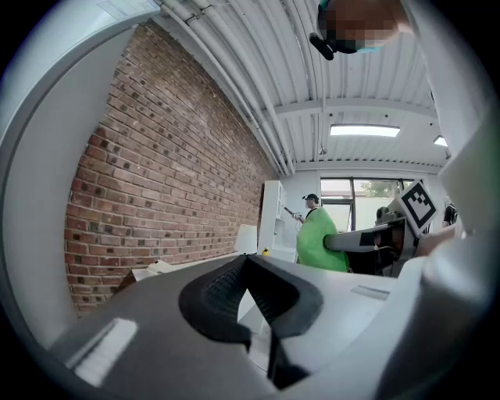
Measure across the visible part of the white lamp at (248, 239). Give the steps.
Actual size ≈ 13.4 cm
Edge pixels: (236, 239), (256, 239)
Apparent size = 256 - 236 = 20 px
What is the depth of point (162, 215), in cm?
66.9
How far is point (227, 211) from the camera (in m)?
1.307
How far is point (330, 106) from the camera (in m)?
1.226
